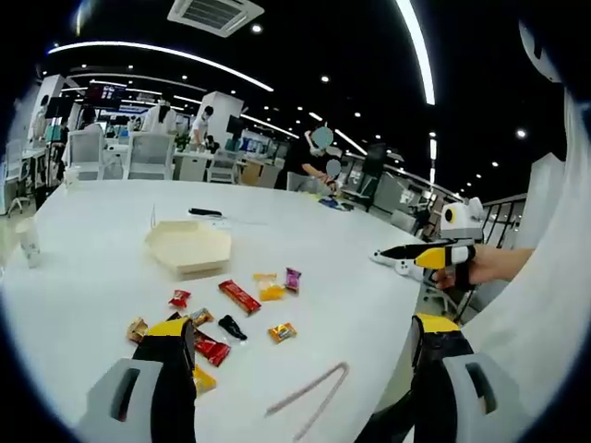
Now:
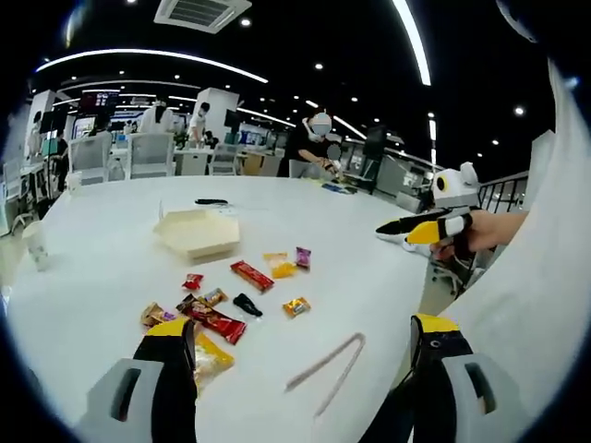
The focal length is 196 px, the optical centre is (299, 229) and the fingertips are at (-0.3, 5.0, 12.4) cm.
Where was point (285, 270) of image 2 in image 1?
[274, 293]
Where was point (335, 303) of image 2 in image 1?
[322, 329]
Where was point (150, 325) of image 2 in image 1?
[137, 339]
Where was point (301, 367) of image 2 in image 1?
[283, 394]
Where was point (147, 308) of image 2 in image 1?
[133, 323]
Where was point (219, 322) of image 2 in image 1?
[203, 344]
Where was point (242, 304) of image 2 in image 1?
[227, 326]
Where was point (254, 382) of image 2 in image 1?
[235, 405]
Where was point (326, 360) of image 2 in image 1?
[308, 388]
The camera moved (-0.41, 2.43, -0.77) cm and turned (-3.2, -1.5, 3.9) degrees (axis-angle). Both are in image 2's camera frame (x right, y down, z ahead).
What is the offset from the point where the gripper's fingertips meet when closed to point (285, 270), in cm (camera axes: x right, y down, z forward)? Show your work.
Match in image 1: (274, 293)
Lens distortion: too large to triangulate
Depth by eye ≈ 37.0 cm
Right of the camera ≈ -2.6 cm
Down from the camera ≈ 8.0 cm
Offset = (right, down, depth) − fingertips = (-2.6, 8.0, 37.0) − (-0.3, 5.0, 12.4) = (-2.3, 3.0, 24.6) cm
If I closed now, would that point be between the fingertips? no
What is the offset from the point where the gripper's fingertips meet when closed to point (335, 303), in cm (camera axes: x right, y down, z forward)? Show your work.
Match in image 1: (322, 329)
Lens distortion: too large to triangulate
Depth by eye ≈ 32.8 cm
Right of the camera ≈ 6.5 cm
Down from the camera ≈ 13.2 cm
Offset = (right, down, depth) − fingertips = (6.5, 13.2, 32.8) − (-0.3, 5.0, 12.4) = (6.8, 8.2, 20.4) cm
If I closed now, would that point be between the fingertips? no
